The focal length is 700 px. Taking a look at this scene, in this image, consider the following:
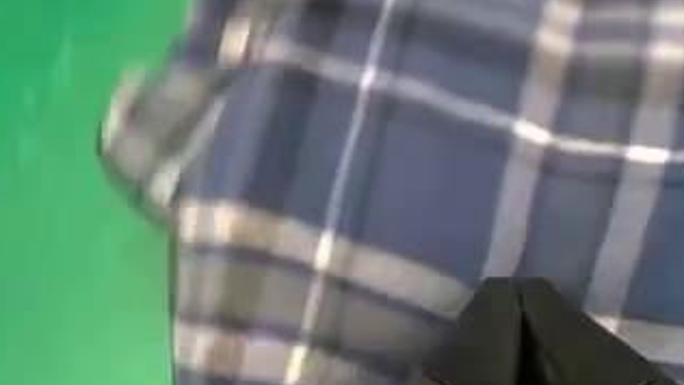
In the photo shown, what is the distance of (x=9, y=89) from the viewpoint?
191 mm

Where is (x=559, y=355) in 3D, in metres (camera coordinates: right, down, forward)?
(0.024, 0.018, 0.075)

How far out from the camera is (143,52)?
190 millimetres

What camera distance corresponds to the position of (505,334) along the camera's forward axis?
8.1cm

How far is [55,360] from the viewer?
0.551 ft

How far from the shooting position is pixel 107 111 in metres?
0.183

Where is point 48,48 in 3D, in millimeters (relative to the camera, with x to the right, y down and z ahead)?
(-76, -38, 194)

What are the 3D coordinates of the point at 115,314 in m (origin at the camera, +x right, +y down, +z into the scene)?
(-0.051, 0.028, 0.169)

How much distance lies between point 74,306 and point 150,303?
18 millimetres

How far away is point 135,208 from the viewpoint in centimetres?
17.4

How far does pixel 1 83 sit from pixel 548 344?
0.166m

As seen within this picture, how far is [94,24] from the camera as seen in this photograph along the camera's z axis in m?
0.194

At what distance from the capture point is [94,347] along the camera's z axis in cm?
16.8

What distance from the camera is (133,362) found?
0.165 m
